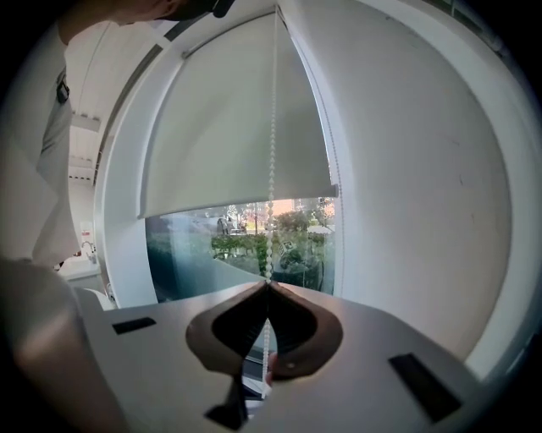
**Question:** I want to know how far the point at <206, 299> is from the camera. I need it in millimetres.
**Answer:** around 69 millimetres

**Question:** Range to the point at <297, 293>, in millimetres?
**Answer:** around 84 millimetres

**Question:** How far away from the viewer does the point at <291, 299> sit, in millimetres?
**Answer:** around 76 millimetres

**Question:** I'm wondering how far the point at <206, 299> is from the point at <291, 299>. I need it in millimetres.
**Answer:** around 56 millimetres

